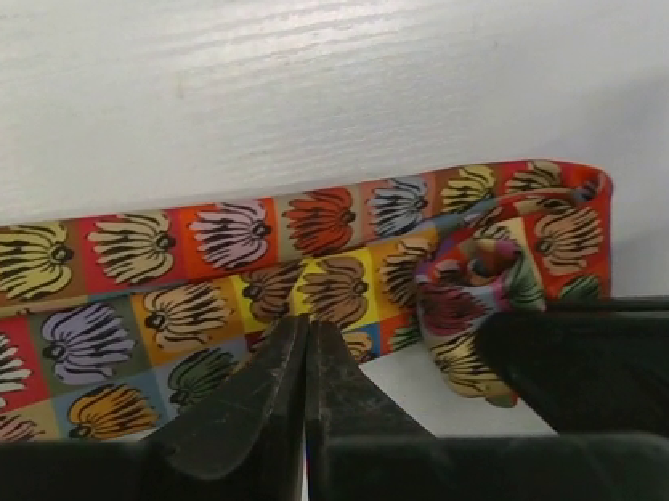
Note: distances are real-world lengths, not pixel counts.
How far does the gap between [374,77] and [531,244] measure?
5.9cm

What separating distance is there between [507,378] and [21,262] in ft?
0.380

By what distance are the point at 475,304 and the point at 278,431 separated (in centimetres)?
8.4

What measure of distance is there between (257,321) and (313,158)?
0.143 ft

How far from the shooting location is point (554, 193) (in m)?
0.170

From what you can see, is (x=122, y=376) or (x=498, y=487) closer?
(x=498, y=487)

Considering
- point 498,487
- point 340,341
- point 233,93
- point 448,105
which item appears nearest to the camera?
point 498,487

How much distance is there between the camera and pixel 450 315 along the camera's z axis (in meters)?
0.159

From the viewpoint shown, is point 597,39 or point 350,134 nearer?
point 350,134

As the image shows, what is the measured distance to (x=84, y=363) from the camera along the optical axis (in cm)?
13.9

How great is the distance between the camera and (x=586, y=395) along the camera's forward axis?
143mm

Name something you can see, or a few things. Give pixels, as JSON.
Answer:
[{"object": "long tie", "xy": [137, 302]}]

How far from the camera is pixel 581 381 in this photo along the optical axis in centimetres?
14.3

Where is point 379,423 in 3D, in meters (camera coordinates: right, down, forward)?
(0.006, 0.023, 0.084)

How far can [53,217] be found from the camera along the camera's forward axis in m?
0.140

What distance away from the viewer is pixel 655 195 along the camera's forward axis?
0.666 feet

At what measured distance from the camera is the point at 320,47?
15.6 cm

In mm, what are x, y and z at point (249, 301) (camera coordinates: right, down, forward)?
(-21, 12, 151)
